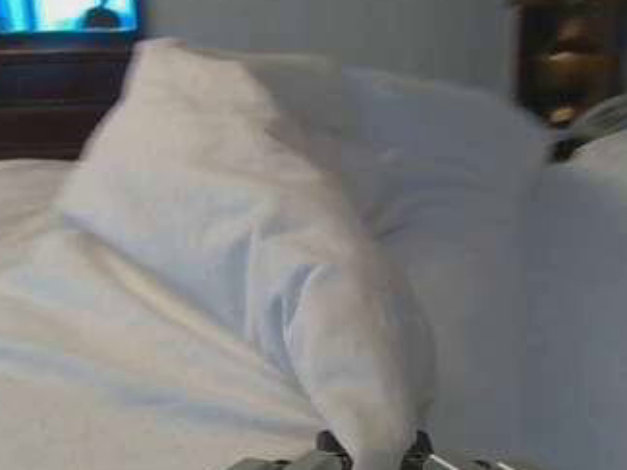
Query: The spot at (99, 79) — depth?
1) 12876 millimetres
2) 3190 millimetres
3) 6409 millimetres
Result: 2)
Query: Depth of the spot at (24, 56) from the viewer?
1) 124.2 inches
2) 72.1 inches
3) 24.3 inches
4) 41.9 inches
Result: 1)
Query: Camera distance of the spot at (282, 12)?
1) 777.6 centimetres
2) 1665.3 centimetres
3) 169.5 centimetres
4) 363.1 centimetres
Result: 4)
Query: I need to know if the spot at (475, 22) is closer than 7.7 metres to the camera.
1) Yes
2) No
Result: 1)
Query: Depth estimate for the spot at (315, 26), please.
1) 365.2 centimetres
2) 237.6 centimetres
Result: 1)
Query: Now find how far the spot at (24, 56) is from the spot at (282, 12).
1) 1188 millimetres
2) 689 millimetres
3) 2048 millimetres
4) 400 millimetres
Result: 1)
